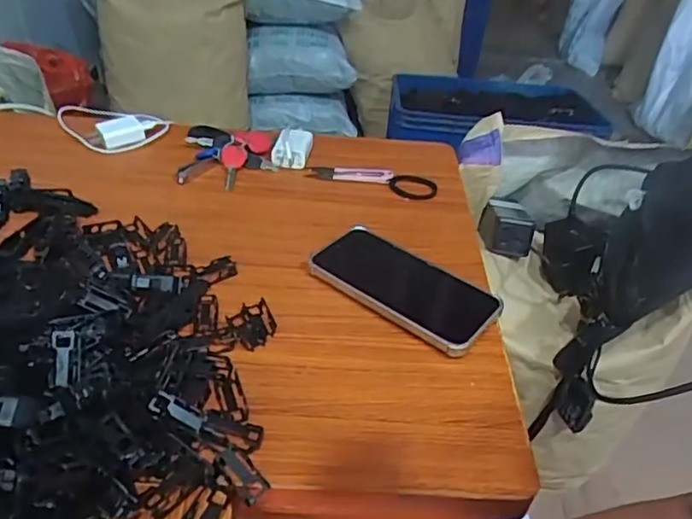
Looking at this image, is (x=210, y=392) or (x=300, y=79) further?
(x=300, y=79)

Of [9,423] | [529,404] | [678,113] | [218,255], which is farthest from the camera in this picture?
[678,113]

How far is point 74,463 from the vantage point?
0.325m

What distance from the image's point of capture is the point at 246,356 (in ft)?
1.529

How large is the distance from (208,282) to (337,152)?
0.929ft

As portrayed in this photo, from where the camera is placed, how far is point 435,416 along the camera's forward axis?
0.432 metres

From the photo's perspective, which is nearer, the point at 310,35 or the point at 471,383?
the point at 471,383

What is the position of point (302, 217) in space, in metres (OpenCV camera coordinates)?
(-0.046, -0.044, 0.617)

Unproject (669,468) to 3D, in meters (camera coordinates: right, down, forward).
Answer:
(0.548, 0.354, 0.999)

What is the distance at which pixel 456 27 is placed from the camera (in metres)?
2.029

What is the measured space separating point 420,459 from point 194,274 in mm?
254

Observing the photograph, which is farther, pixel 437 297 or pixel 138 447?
pixel 437 297

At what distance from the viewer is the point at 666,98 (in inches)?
76.99

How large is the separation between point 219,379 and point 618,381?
511 mm

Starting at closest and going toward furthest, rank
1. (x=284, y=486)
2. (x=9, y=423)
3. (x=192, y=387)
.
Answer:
1. (x=9, y=423)
2. (x=284, y=486)
3. (x=192, y=387)

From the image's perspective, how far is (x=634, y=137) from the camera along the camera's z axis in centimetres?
204.9

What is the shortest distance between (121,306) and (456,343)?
0.274 meters

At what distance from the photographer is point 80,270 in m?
0.504

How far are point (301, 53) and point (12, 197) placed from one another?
4.929 feet

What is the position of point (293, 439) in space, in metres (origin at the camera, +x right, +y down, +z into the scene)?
(-0.037, 0.125, 0.411)

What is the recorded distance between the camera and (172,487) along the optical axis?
376mm

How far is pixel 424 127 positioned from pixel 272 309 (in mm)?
1138

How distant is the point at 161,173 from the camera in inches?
26.67
